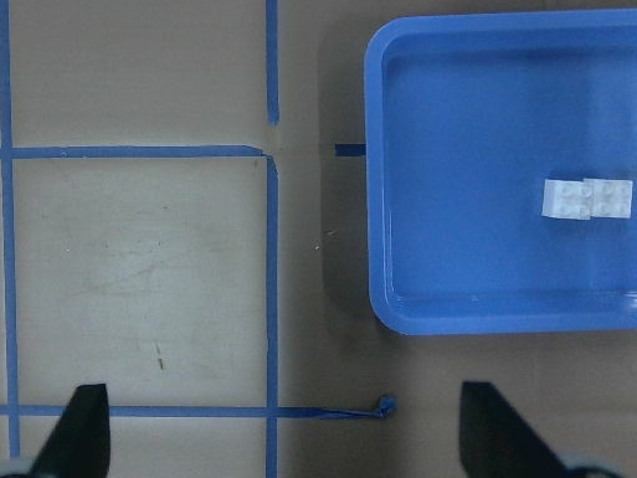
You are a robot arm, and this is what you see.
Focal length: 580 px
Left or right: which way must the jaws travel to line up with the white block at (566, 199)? right
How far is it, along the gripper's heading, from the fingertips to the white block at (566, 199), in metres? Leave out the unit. 0.333
